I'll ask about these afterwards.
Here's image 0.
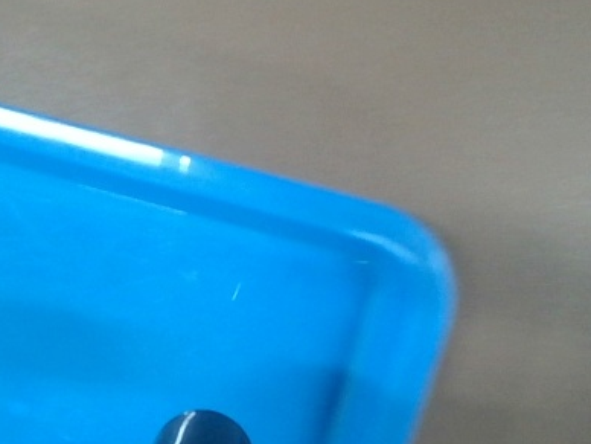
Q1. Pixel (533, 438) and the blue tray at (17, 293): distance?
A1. 239mm

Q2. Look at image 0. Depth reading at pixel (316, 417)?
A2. 259mm

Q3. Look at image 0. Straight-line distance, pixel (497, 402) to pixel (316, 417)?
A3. 79mm

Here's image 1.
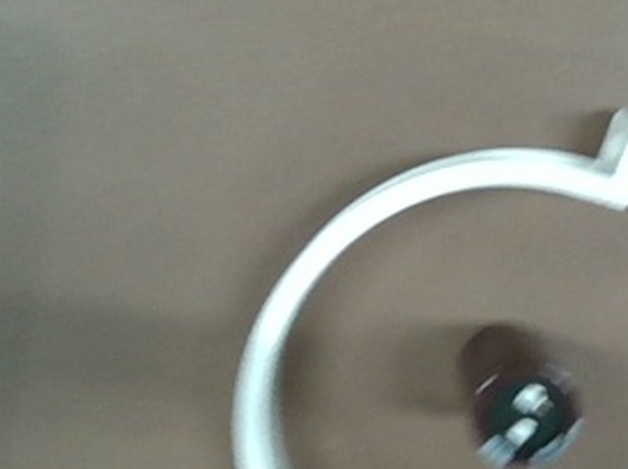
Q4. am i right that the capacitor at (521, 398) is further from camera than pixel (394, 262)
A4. no

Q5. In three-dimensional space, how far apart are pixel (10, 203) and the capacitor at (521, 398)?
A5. 161mm

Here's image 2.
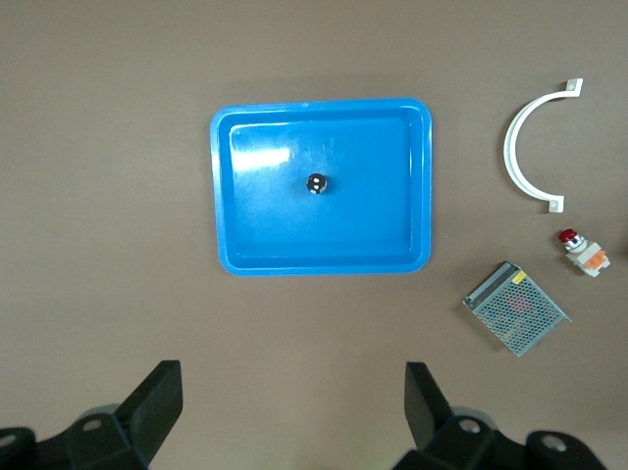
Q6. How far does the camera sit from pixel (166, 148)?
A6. 615mm

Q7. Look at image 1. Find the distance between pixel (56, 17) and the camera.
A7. 272mm

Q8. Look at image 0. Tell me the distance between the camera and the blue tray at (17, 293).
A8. 254mm

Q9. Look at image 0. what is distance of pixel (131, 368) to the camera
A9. 257mm

